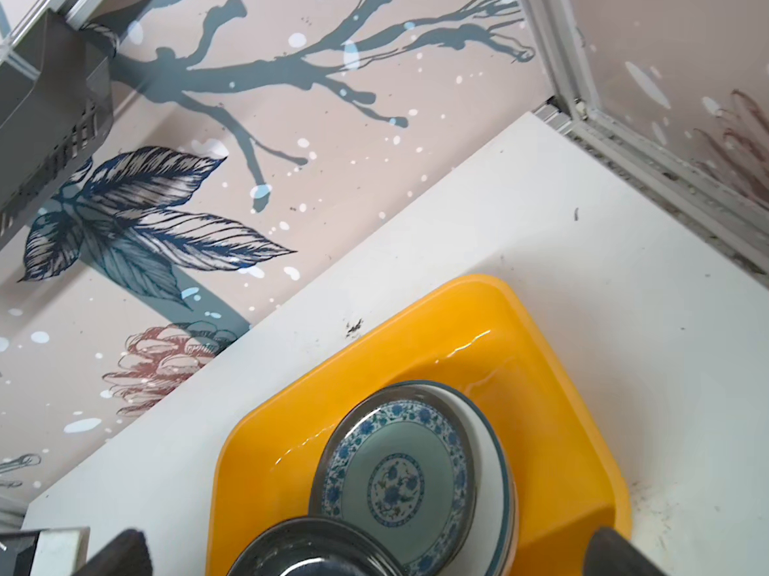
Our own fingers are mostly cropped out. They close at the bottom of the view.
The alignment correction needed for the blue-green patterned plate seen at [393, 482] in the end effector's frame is 2.0 cm to the right and 20.3 cm down.
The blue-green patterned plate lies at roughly 36.7 cm from the camera.
